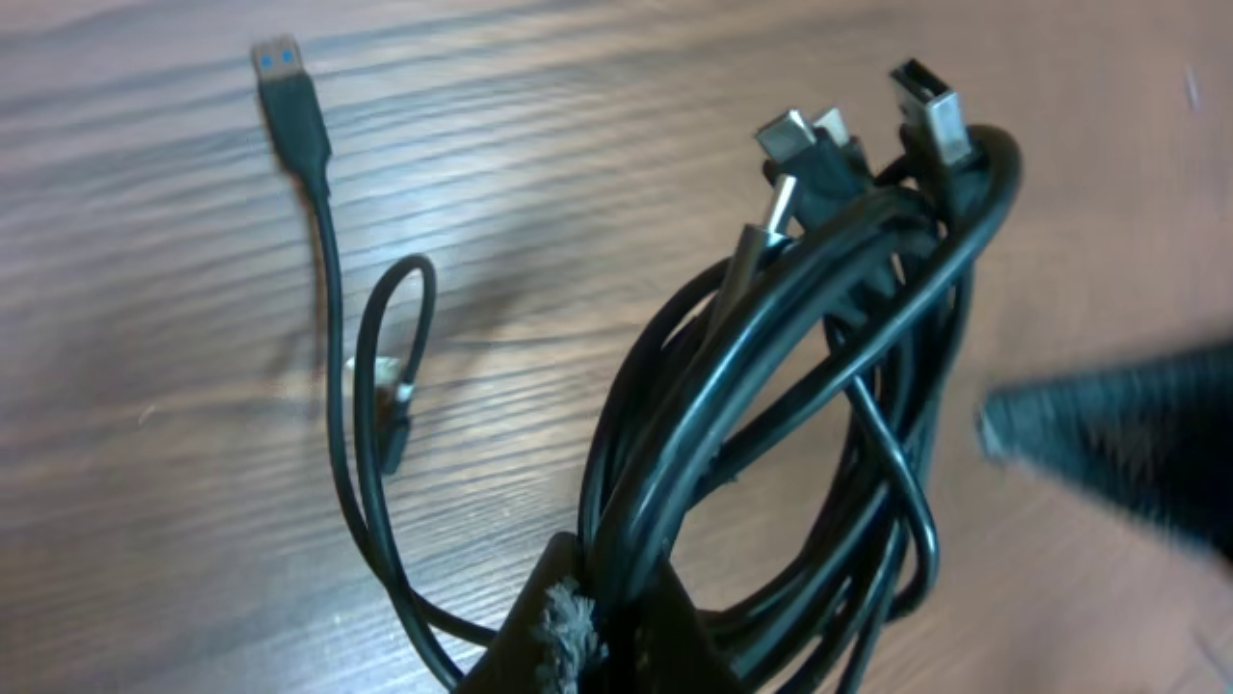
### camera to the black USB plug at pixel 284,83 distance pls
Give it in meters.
0.189 m

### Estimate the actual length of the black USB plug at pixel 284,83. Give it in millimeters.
48 mm

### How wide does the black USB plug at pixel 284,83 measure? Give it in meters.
0.016 m

